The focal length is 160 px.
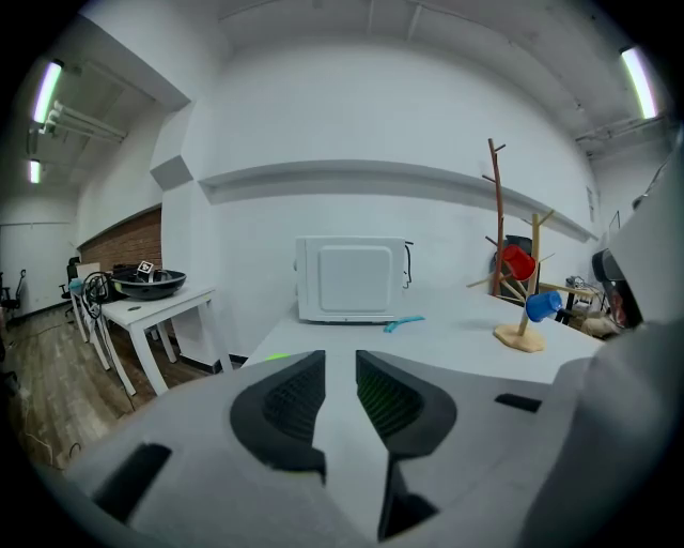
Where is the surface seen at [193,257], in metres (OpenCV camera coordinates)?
(-1.016, -0.103, 0.877)

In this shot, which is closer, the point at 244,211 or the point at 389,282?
the point at 389,282

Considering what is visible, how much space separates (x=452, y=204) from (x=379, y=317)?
1.051m

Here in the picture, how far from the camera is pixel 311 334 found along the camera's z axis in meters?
0.409

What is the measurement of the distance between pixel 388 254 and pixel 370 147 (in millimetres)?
780

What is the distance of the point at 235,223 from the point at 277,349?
106.0 centimetres

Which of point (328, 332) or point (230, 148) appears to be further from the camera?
point (230, 148)

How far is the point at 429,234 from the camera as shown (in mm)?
1003

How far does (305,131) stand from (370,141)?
400mm

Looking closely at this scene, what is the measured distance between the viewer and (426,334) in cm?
39.8

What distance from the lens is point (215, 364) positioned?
3.247 feet

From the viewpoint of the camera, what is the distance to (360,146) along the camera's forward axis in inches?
31.26

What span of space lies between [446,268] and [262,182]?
142.1cm

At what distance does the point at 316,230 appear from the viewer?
1013 mm

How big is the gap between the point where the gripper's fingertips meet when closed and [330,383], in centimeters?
19.2

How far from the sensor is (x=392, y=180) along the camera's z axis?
95.6 cm

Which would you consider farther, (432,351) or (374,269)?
(374,269)

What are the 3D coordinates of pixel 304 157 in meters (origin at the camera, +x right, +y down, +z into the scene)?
(-0.220, -0.665, 0.809)

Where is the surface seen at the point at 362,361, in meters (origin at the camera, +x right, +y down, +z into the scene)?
(0.014, 0.059, 0.099)

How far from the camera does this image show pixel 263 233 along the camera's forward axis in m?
1.022

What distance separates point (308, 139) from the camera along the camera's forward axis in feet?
2.595

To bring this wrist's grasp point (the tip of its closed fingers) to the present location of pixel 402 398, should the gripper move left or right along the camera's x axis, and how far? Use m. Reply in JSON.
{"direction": "right", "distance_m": 0.022}

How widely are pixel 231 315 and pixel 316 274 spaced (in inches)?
44.05

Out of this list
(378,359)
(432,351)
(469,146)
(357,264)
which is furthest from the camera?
(469,146)

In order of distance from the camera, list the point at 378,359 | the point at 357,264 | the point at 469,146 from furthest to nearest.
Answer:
the point at 469,146 → the point at 357,264 → the point at 378,359

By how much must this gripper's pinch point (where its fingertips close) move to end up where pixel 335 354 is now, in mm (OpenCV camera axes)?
(-23, 124, 216)

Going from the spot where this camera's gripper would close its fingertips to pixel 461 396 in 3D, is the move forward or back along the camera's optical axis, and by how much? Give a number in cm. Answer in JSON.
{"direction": "back", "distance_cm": 6.2}
